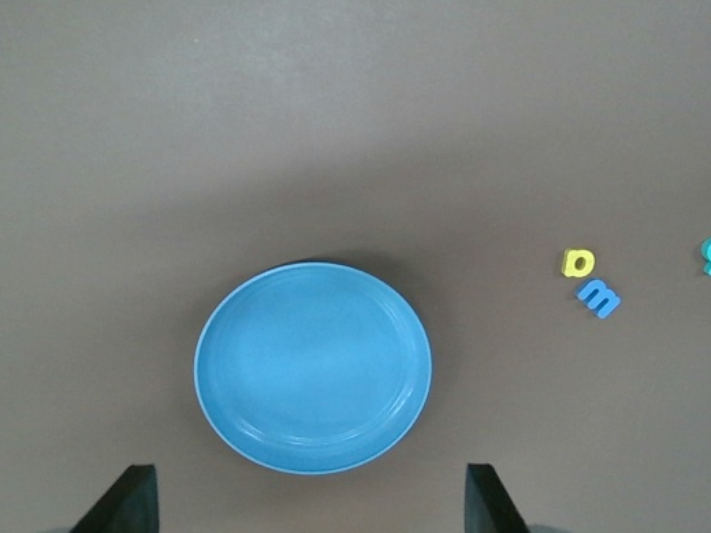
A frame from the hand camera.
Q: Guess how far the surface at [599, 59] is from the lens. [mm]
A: 413mm.
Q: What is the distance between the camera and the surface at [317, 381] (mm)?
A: 464mm.
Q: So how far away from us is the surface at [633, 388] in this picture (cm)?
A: 50.1cm.
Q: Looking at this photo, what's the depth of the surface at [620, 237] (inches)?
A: 18.0in.
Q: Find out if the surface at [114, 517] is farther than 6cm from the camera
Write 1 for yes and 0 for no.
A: 1
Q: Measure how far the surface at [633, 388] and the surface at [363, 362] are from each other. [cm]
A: 26.2cm.
